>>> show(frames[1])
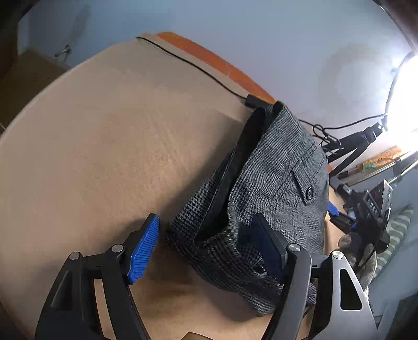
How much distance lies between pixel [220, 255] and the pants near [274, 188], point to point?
Around 3.5 in.
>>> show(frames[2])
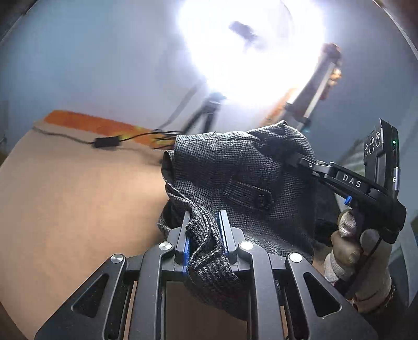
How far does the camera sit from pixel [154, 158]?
Around 14.0 in.
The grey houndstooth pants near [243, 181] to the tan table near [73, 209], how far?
Around 10.2 in.
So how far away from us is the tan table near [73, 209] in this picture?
Around 7.4 in.
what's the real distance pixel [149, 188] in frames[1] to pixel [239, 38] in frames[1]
Around 13.7 in.
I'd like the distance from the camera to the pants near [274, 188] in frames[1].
Around 5.9 in.
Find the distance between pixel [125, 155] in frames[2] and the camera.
Around 12.7 in.
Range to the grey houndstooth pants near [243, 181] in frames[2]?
Around 6.4 in.
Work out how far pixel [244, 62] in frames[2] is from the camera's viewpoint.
Around 12.3 in.
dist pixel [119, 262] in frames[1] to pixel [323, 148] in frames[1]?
Around 13.9 in.
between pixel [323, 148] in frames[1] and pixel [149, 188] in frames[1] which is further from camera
Pixel [323, 148] in frames[1].
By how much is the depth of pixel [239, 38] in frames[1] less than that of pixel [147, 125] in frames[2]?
6.8 in.
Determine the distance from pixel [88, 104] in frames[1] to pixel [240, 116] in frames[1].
Around 8.0 in.
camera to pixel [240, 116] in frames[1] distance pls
Around 9.0 in.
